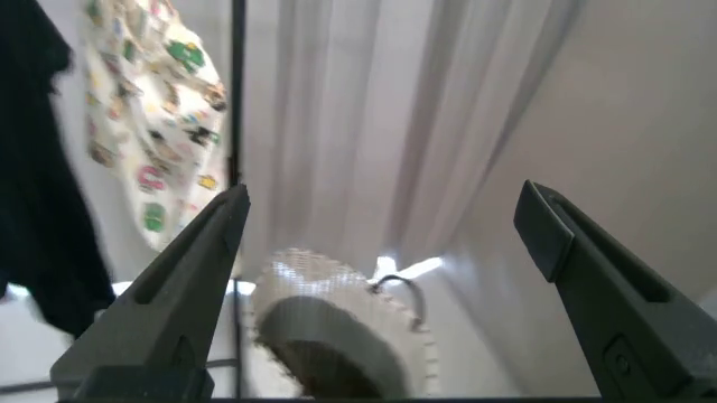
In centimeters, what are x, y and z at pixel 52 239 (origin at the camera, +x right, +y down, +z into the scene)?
(-52.5, 6.2, 62.0)

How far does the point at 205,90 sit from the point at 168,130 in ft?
0.349

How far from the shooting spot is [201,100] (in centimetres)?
54.1

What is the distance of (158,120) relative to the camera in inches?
22.72

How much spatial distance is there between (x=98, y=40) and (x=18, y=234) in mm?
367

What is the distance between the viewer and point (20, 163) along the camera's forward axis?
0.550m

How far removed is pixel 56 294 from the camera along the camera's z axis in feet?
2.202

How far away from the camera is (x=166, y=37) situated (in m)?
0.513

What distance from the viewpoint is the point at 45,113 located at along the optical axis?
0.565 metres

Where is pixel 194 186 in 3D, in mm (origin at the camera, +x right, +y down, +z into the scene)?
(-269, -28, 605)

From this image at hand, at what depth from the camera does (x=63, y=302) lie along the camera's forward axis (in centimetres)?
68.5

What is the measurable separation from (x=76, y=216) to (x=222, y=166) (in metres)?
0.302

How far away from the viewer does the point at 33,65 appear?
0.542 metres

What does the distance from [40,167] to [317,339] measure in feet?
2.408

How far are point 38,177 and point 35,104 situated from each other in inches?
4.51

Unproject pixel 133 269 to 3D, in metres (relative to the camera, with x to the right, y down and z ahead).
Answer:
(-0.796, 0.237, 1.292)

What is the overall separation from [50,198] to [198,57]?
36.2 centimetres

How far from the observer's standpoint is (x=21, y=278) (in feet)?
2.044
